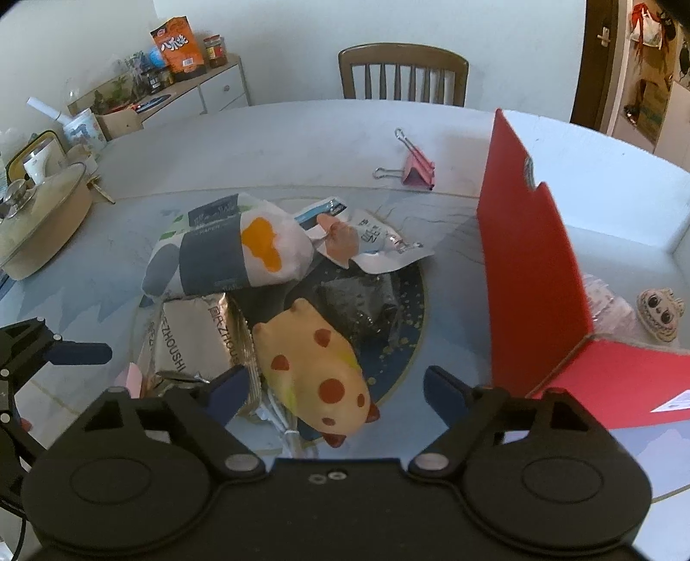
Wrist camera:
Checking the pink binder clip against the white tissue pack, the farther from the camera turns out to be the pink binder clip.
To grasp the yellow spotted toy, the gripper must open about 47 mm.
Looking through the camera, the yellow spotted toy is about 152 mm away.
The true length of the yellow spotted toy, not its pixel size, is 74 mm.
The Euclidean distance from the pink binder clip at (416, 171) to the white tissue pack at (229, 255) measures 207 mm.
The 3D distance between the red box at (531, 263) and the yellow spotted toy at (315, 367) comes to 121 mm.
